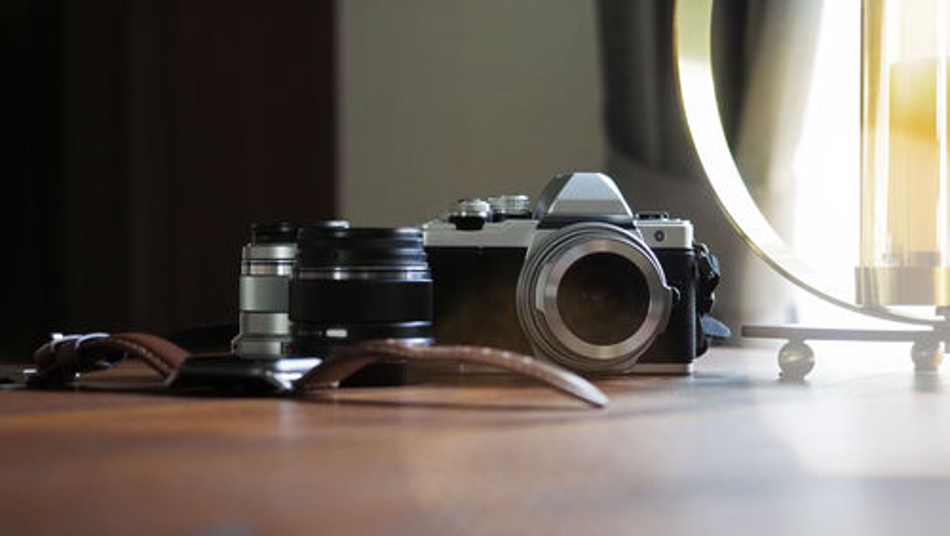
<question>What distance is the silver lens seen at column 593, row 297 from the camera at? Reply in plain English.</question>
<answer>Around 79.6 centimeters.</answer>
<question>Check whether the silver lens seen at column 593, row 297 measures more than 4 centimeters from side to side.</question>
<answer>yes</answer>
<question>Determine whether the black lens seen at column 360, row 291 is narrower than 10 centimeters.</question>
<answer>yes</answer>
